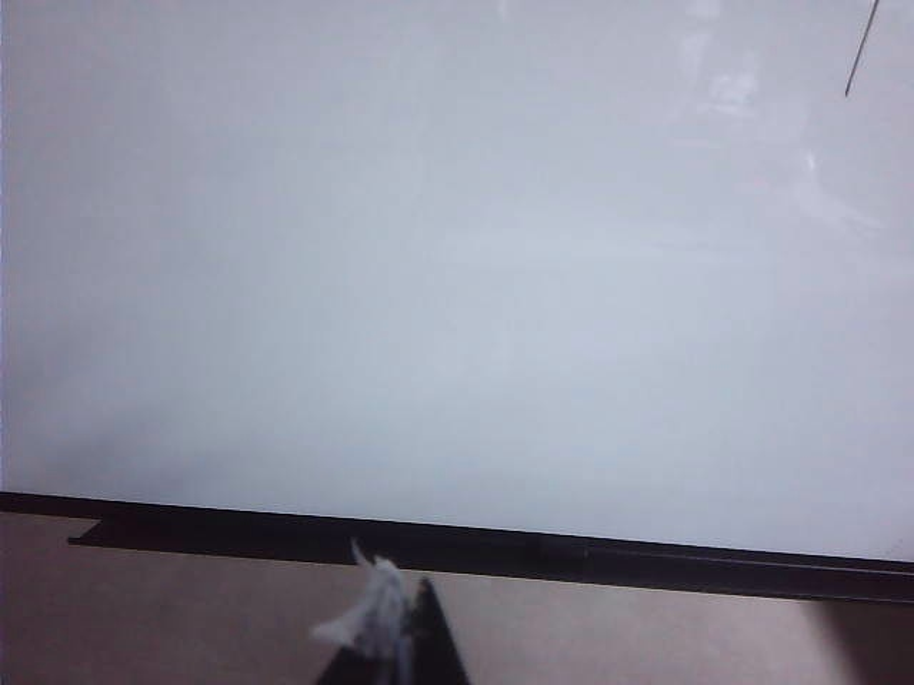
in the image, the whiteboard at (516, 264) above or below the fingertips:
above
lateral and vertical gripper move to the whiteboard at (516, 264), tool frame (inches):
right: 1.3; down: 2.2
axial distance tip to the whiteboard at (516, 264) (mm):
270
